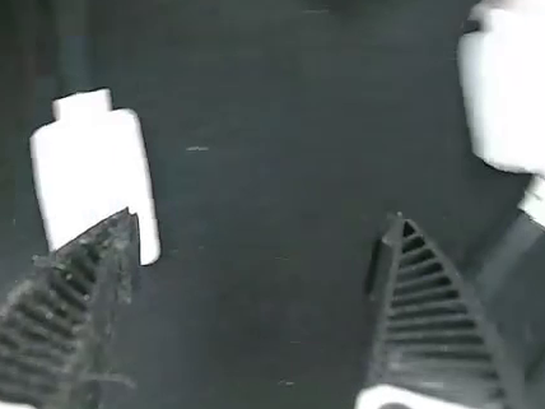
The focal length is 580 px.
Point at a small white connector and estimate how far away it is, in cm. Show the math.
Location: (92, 177)
Endpoints: (35, 191), (149, 172)
Apparent size = sqrt((149 - 35)**2 + (191 - 172)**2) = 116 px
Physical size ~ 3.9 cm
Distance = focal length * physical size / apparent size = 580 * 3.9 / 116 = 19.5 cm
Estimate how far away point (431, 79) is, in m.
0.218
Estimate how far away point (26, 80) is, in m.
0.188
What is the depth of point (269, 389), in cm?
22.1
